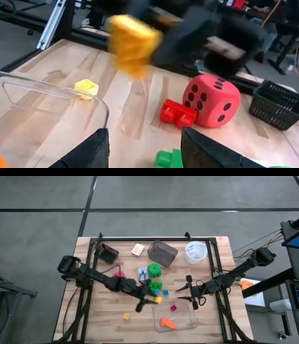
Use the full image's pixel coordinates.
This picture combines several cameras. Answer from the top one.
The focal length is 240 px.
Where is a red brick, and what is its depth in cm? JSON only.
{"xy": [175, 113], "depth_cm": 43.9}
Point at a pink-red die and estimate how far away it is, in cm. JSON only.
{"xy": [212, 102], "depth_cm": 42.6}
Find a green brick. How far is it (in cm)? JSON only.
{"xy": [168, 166], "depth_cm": 32.1}
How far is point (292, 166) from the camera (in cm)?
42.8
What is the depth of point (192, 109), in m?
0.449
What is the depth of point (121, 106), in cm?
46.0
